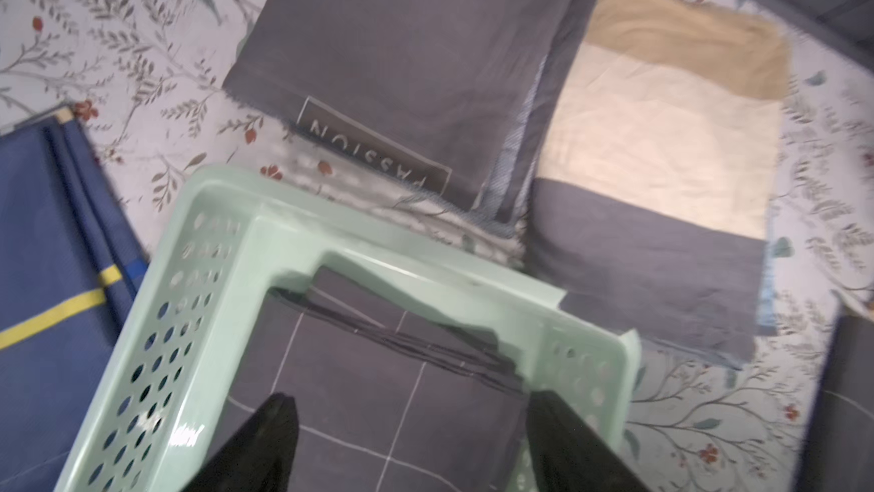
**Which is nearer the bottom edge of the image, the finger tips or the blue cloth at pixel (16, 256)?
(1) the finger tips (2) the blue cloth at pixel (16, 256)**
(1)

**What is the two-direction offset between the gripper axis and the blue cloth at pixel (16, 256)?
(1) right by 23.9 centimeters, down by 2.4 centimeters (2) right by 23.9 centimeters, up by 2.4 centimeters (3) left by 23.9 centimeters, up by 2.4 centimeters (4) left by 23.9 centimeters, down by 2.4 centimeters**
(4)

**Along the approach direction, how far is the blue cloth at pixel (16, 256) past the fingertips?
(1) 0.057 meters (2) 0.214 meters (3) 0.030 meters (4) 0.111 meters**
(4)

